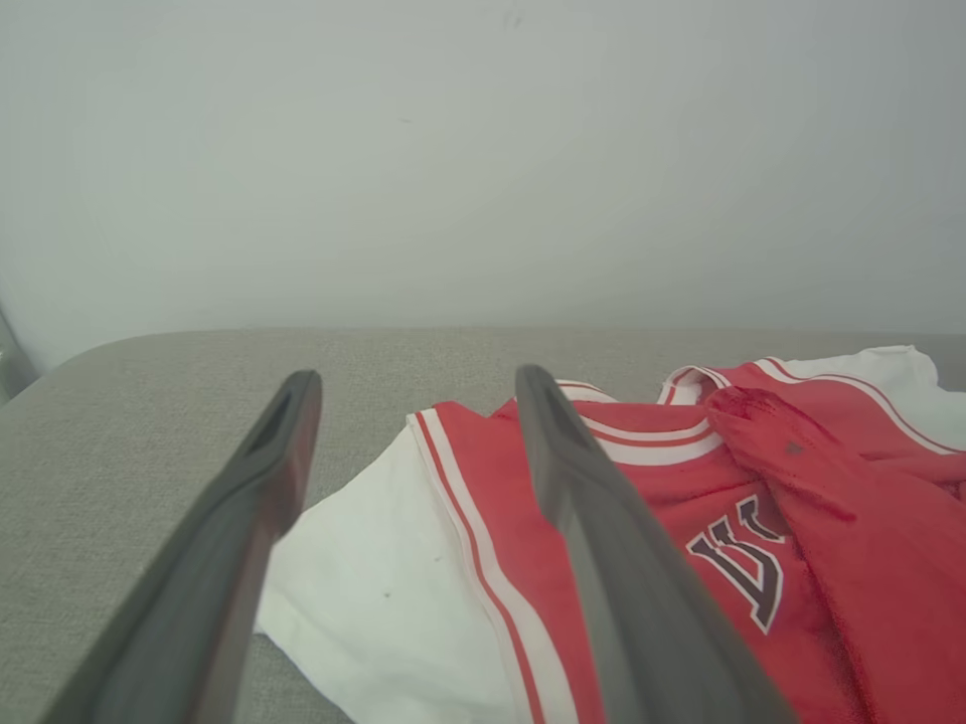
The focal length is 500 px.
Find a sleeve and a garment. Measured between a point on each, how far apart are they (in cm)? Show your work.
Sleeve: at (370, 611), depth ~ 21.4 cm
Garment: at (420, 601), depth ~ 21.4 cm
Gap across the image ~ 2.2 cm
Depth gap = 21.4 - 21.4 = 0.0 cm
Total distance = sqrt(gap across the image**2 + depth gap**2) = sqrt(2.2**2 + 0.0**2) = 2.2 cm
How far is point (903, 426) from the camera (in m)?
0.302
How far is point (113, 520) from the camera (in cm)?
26.0
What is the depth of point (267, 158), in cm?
53.4
